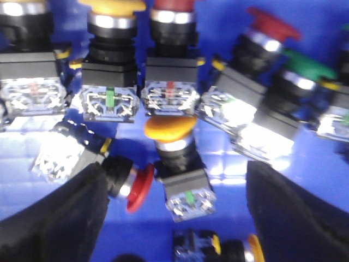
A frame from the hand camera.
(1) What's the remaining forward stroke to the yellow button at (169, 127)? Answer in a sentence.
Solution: Looking down the gripper's axis, the fingertips are behind the yellow button at (169, 127) by 5.8 centimetres.
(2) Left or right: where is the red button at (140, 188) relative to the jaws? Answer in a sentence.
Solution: Aligning the TCP with the red button at (140, 188) requires a shift to the left.
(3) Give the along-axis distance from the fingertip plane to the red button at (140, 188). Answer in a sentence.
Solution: The approach depth from the fingertips to the red button at (140, 188) is about 5.9 centimetres.
